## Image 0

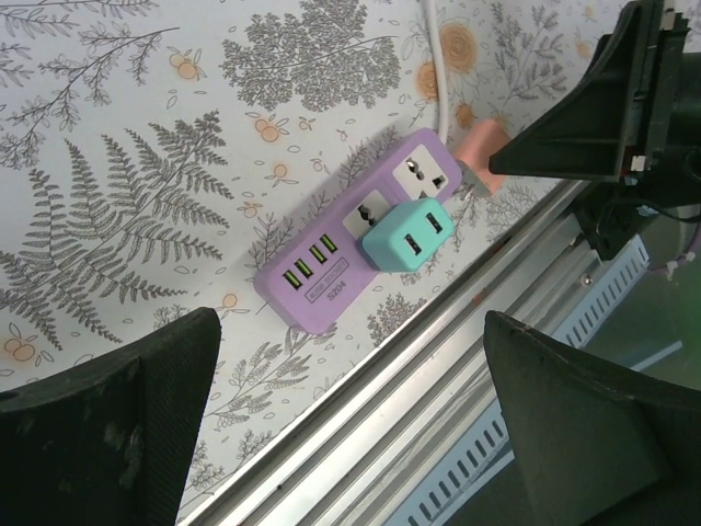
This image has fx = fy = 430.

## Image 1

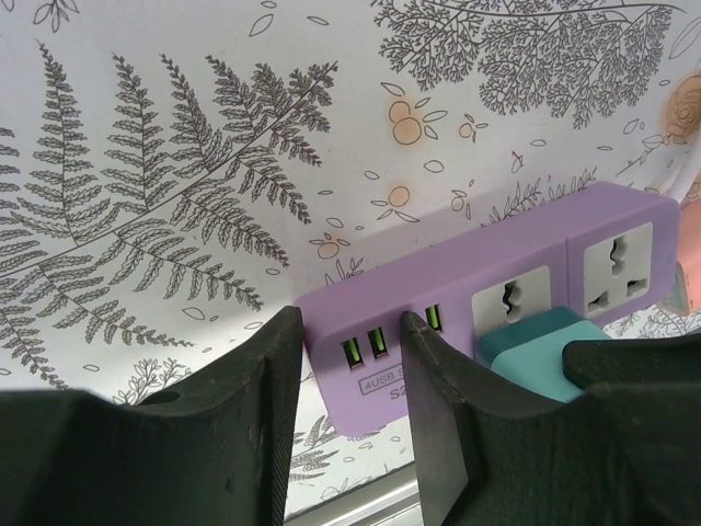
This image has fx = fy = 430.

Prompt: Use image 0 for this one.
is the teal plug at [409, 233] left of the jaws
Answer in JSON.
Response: {"answer": false}

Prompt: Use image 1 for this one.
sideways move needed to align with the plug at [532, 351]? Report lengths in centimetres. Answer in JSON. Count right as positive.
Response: {"right_cm": 6.1}

